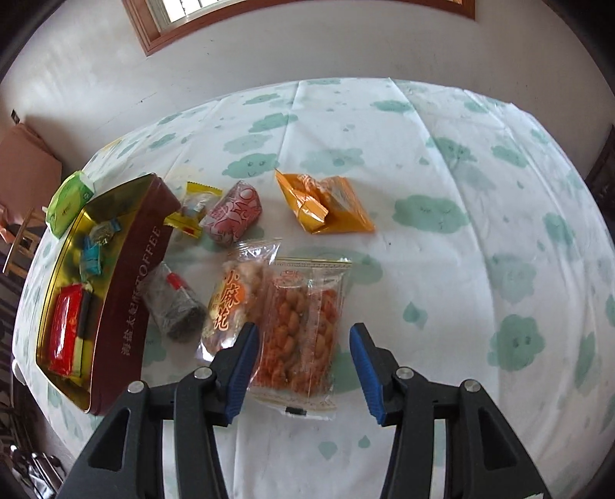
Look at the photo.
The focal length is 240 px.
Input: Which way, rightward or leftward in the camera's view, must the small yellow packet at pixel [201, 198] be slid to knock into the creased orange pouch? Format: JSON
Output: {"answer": "rightward"}
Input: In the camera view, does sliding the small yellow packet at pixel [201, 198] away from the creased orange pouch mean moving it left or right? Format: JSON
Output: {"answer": "left"}
